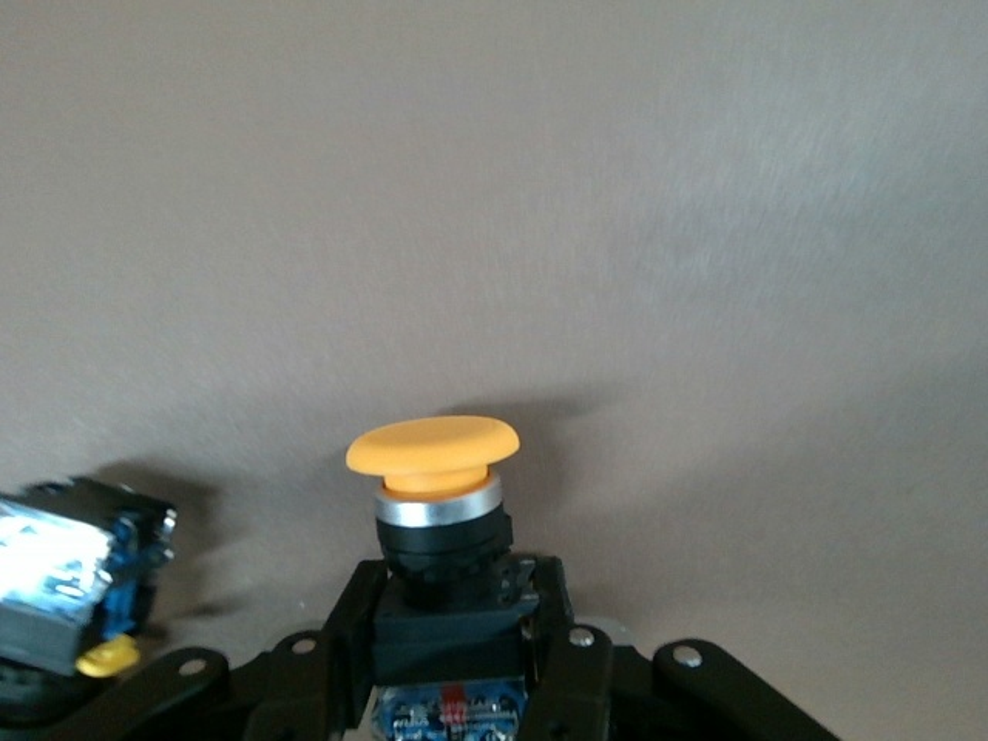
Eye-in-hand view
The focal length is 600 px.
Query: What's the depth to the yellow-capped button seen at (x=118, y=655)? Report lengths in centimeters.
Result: 15.0 centimeters, roughly.
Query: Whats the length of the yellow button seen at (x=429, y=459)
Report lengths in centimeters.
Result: Somewhere around 3.8 centimeters.
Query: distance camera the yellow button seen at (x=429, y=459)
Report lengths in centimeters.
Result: That's 12.9 centimeters.
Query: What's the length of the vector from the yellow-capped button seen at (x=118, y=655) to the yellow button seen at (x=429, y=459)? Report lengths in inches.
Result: About 3.9 inches apart.
